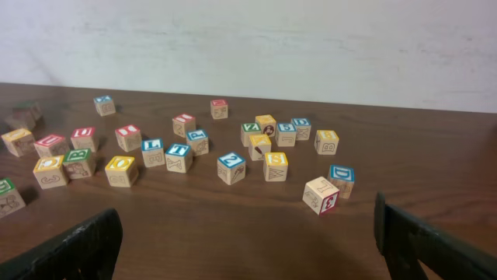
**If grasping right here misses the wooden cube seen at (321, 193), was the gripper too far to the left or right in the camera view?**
Left

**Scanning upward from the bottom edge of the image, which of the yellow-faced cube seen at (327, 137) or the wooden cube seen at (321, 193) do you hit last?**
The yellow-faced cube

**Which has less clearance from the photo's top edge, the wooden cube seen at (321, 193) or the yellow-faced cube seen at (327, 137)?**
The yellow-faced cube

